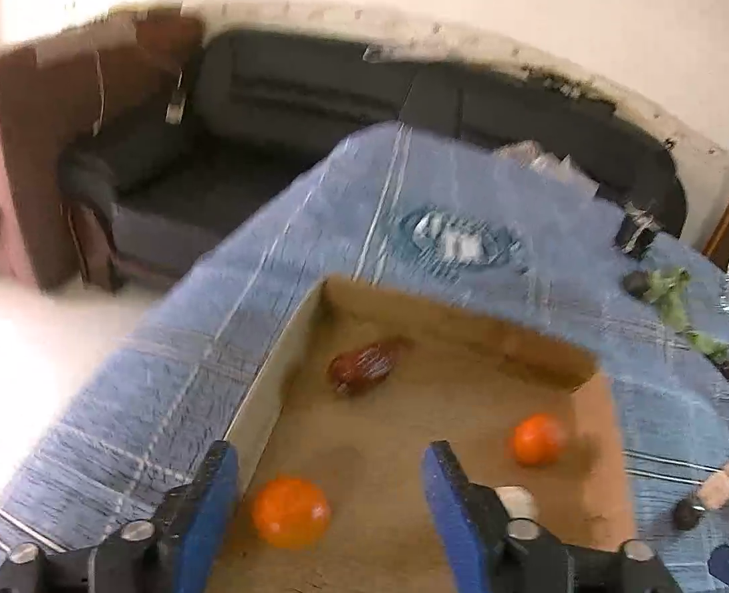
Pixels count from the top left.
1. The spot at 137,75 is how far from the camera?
1.148 meters.
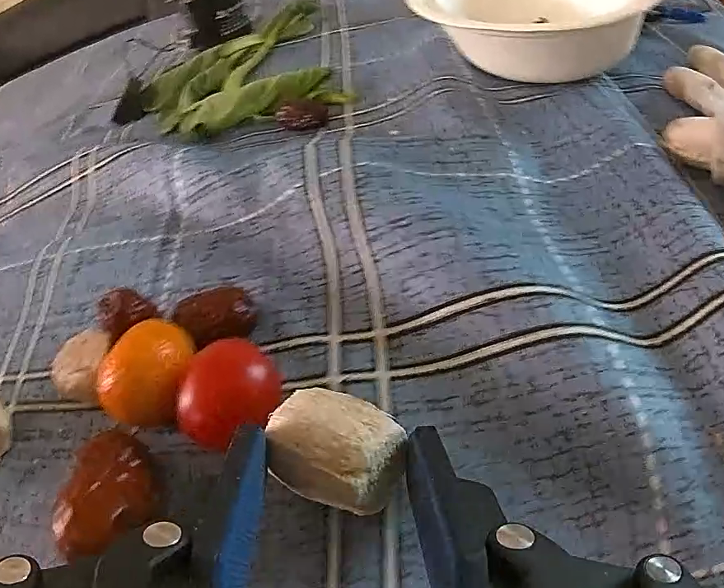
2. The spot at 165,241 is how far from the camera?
0.218 meters.
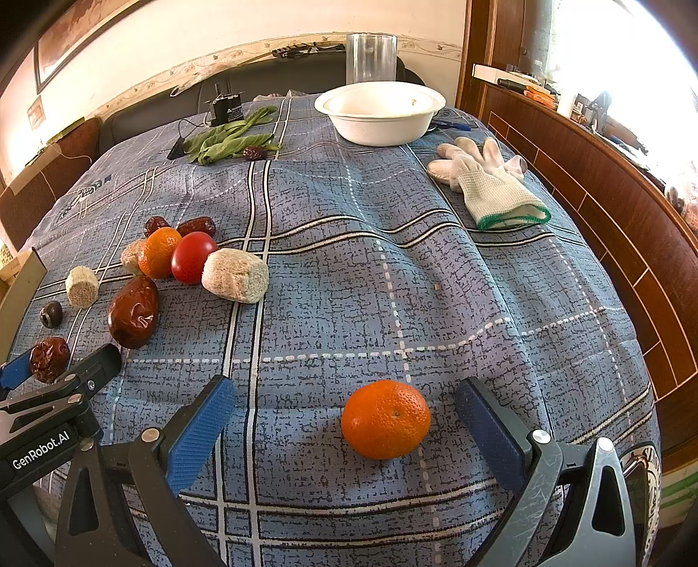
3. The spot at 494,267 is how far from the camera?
0.158 meters.
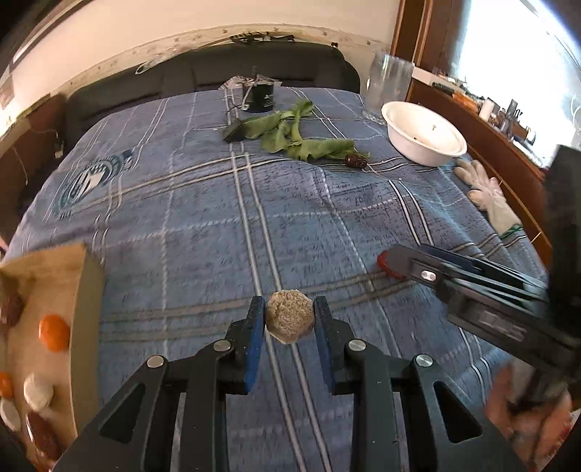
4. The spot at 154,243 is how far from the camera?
0.167 meters.
